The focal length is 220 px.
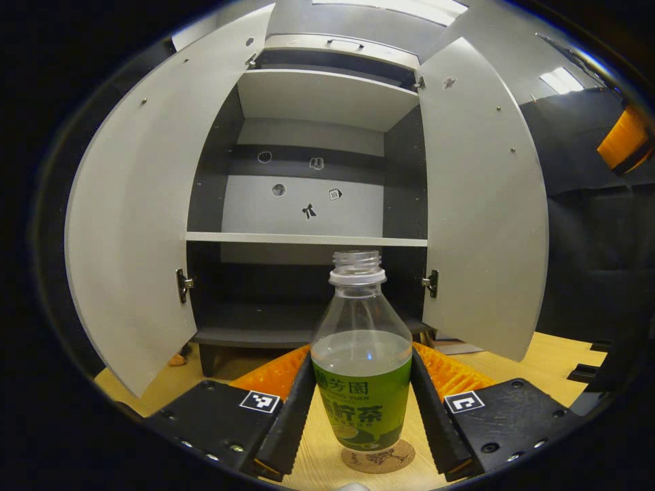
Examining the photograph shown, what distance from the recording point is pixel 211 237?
324 mm

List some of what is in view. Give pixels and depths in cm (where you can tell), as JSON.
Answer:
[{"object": "cabinet shelves", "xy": [307, 239], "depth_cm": 34.5}, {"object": "round cork coaster", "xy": [396, 458]}]

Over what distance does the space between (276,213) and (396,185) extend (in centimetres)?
33.3

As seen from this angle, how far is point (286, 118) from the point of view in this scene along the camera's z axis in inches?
22.66

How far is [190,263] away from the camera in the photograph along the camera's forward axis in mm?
337

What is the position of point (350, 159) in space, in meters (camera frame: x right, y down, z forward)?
(0.060, -0.298, 0.631)

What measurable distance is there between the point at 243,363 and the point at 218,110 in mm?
618

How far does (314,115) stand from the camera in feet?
1.814

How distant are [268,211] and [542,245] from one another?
0.594m

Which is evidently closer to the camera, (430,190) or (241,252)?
(430,190)

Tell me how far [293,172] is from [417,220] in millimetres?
374

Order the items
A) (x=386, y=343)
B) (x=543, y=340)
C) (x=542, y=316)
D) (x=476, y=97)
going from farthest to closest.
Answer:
(x=542, y=316), (x=543, y=340), (x=476, y=97), (x=386, y=343)

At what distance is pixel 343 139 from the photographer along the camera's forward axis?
2.043ft

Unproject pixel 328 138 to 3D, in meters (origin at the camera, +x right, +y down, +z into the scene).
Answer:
(-0.012, -0.376, 0.612)

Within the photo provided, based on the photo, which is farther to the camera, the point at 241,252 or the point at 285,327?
the point at 241,252

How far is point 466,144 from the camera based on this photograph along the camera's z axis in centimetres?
27.5

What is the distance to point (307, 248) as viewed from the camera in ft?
1.979

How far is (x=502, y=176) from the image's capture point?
21.2 cm
